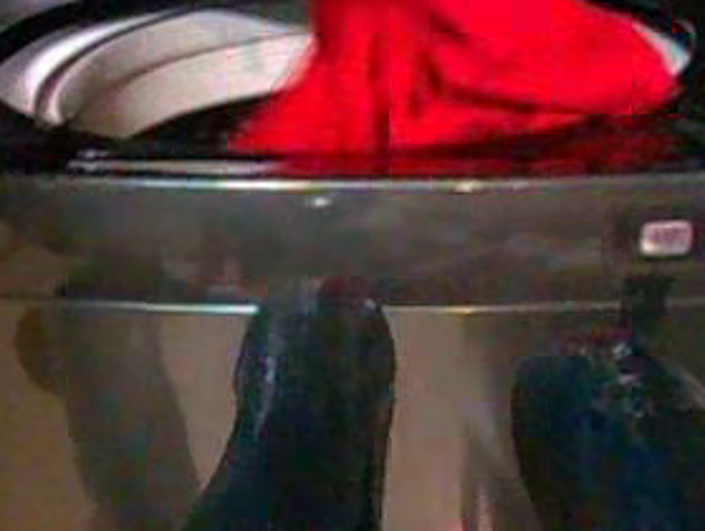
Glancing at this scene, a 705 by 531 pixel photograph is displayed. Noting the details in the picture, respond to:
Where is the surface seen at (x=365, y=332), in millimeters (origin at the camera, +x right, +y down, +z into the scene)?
(1, 6, 95)

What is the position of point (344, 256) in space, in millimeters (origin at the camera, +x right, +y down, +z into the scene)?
(-2, -3, 356)

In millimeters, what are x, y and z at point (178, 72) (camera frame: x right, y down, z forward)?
(-146, -162, 875)

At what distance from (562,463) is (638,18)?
585 mm

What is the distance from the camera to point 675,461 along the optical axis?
0.074 meters

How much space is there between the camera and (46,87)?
0.799m

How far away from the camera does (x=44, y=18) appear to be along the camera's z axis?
816 millimetres

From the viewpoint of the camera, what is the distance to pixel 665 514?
70 mm

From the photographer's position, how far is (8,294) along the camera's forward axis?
391 millimetres

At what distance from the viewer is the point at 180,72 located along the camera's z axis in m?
0.876

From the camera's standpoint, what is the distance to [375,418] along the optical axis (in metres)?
0.085

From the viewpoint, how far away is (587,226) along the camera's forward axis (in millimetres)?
345

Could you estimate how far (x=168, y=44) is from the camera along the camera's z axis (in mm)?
867
